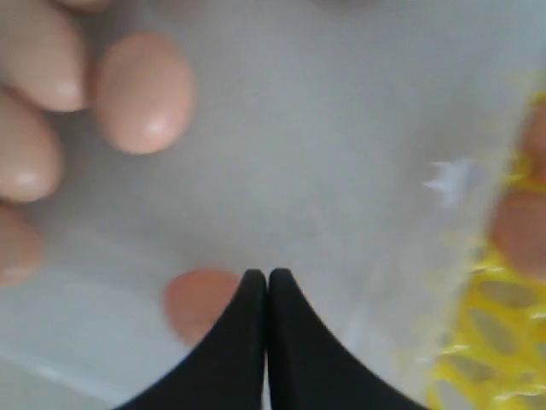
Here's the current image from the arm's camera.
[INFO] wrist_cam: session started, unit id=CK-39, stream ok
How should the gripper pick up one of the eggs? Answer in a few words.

Gently, with a light grip.

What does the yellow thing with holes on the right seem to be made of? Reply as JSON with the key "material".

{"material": "plastic"}

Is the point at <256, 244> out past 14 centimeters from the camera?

Yes

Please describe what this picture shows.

A dark gripper reaches over a pale grey surface with several brown eggs on it, beside a bright yellow holder with holes in it, and the view is blurry.

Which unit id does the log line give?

The unit id in the log line is CK-39.

